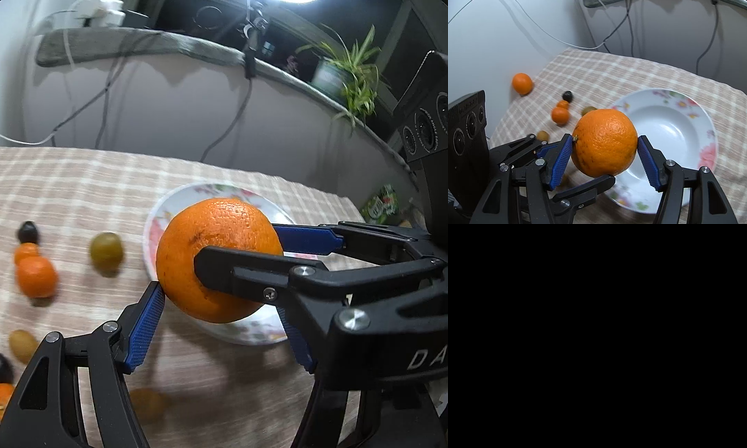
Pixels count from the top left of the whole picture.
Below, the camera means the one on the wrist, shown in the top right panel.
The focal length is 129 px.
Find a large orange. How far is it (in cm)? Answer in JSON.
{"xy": [605, 142], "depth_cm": 10.0}
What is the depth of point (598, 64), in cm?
33.3
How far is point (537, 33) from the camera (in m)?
0.359
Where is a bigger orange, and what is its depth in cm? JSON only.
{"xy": [522, 82], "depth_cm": 33.5}
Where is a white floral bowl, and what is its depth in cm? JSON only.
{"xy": [670, 127], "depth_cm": 17.9}
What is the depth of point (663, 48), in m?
0.386
